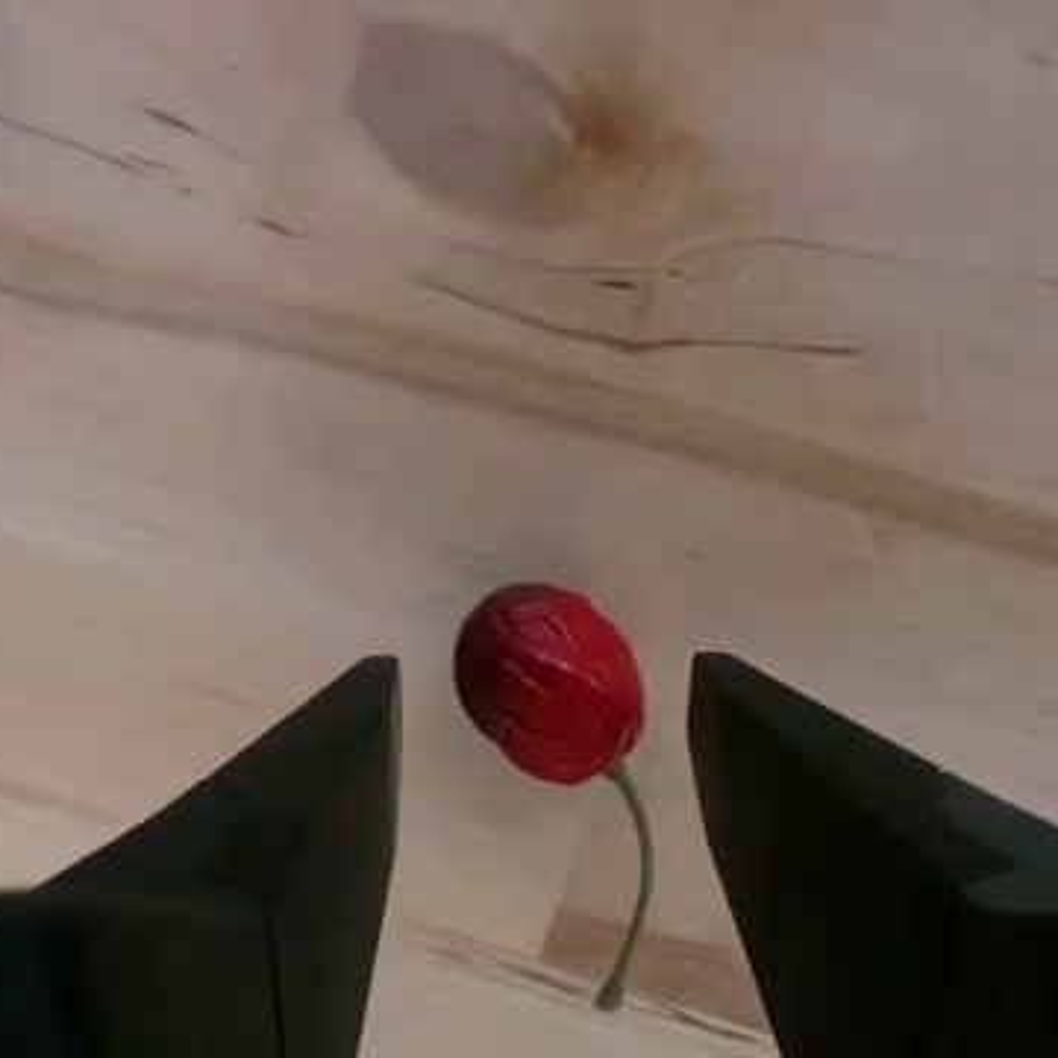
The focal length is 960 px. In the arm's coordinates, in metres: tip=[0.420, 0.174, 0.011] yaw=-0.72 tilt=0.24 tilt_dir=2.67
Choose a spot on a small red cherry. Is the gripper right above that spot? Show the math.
Small red cherry: at (545, 683)
Spot straight below the gripper: (554, 696)
Gap right in the image ≈ -0.001 m
Gap up in the image ≈ 0.002 m
Image right, in the arm's axes = (cos(yaw), sin(yaw)) = (cos(-0.72), sin(-0.72)) = (0.752, -0.659)
Image up, in the arm's axes = (-sin(yaw), cos(yaw)) = (0.659, 0.752)
Move = gap right · image right + gap up · image up = -0.001 · (0.752, -0.659) + 0.002 · (0.659, 0.752) = (0.001, 0.002) m
Target = tip + move = (0.420, 0.174) + (0.001, 0.002) = (0.421, 0.176) m
Length of the move = √(0.001² + 0.002²) = 0.002 m
Lined up (within 0.02 m)? 0.002 < 0.02, so yes
